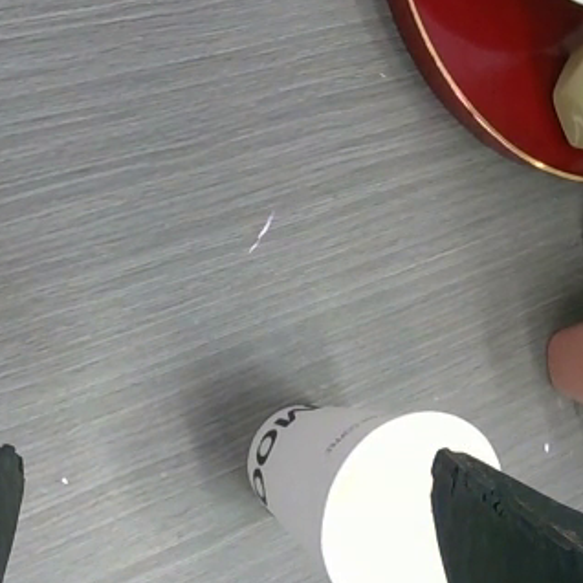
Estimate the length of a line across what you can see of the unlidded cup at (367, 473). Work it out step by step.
Physical size ~ 6.9 cm
Edges: (330, 580), (389, 414)
Size in pixels = sqrt((389 - 330)**2 + (580 - 414)**2) = 176 px
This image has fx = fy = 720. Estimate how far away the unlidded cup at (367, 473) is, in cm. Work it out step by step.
Distance = focal length * physical size / size in pixels = 720 * 6.9 / 176 = 28.2 cm
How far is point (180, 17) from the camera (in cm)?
34.7
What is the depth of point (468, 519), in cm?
12.6
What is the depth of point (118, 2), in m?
0.335
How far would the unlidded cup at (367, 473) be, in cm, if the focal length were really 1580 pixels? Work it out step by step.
Distance = focal length * physical size / size in pixels = 1580 * 6.9 / 176 = 61.9 cm
